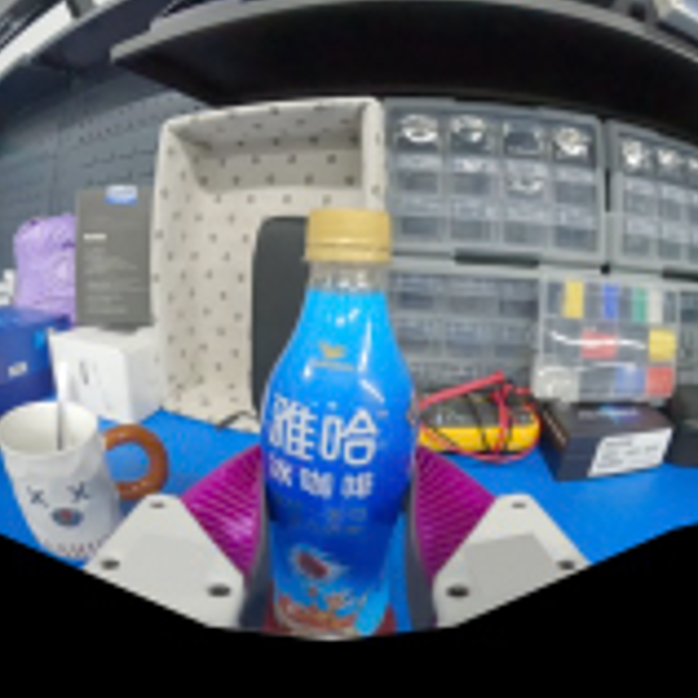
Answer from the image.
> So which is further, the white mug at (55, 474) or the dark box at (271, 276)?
The dark box
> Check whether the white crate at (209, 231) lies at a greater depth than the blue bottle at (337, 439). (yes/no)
Yes
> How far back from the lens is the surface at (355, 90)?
49.6 cm
